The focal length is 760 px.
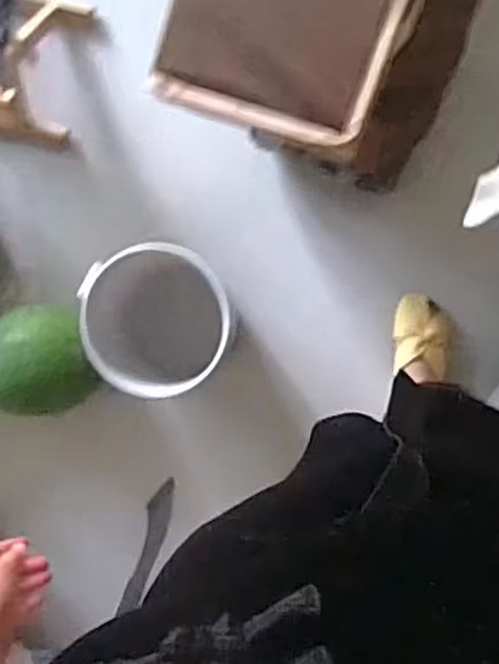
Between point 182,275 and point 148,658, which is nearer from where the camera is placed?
point 148,658

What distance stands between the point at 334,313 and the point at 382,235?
0.555ft

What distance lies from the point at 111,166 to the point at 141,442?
53.4 cm

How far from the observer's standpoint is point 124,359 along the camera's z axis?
1.291 meters

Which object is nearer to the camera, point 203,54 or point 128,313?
point 203,54

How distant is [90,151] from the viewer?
4.879 feet

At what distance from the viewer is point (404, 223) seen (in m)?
1.350

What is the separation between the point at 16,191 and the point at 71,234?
0.125 metres

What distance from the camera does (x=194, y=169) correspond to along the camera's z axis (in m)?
1.487

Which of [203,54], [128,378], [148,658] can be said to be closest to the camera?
[148,658]

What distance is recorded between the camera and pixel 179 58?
0.801 meters

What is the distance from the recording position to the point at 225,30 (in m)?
0.800

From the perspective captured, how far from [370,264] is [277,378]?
270mm

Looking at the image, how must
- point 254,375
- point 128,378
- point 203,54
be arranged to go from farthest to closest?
1. point 254,375
2. point 128,378
3. point 203,54

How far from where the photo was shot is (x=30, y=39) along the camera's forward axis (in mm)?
1432

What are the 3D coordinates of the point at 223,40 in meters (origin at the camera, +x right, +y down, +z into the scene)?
(-0.026, -0.290, 0.801)

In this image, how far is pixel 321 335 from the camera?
1.447 m

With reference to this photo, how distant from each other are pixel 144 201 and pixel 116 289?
0.997 feet

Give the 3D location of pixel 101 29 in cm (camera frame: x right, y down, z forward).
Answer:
(-27.1, -55.0, 147.0)

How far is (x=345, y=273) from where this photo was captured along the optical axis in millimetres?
1414

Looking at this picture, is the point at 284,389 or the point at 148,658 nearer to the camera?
the point at 148,658

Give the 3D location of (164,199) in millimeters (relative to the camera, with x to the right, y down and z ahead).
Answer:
(-164, -250, 1504)

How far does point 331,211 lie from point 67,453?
0.650 meters
